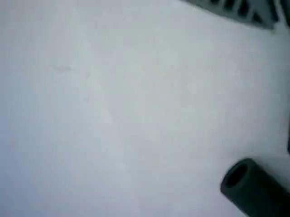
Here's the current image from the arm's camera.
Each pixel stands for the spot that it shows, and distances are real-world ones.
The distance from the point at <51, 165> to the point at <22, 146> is 0.03 meters.
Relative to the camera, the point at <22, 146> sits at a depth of 0.19 meters.
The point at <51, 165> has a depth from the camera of 0.18 meters.
